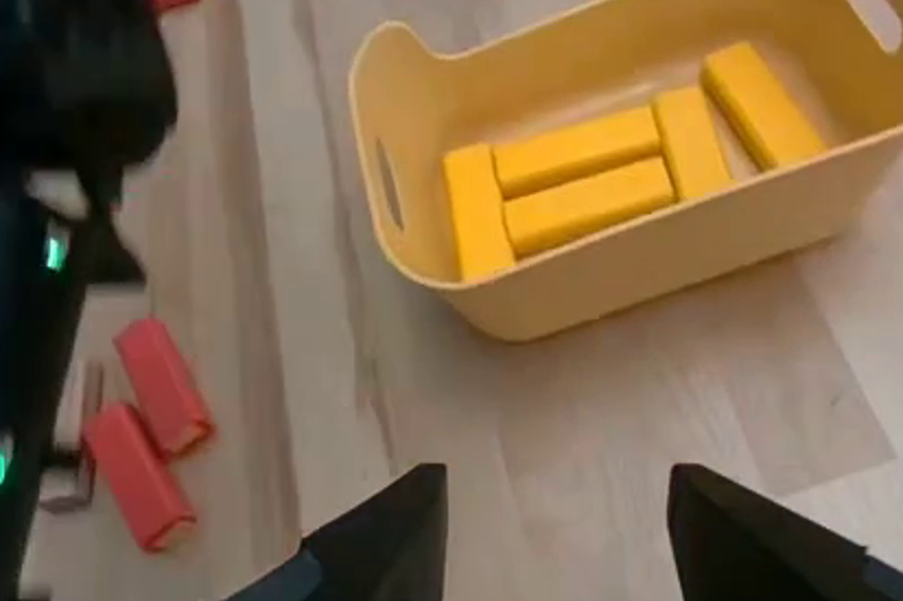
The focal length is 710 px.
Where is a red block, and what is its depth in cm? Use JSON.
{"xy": [156, 508], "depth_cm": 31.0}
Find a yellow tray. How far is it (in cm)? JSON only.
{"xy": [584, 66], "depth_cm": 33.1}
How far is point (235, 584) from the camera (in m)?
0.301
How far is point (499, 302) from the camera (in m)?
0.252
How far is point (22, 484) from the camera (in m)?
0.187
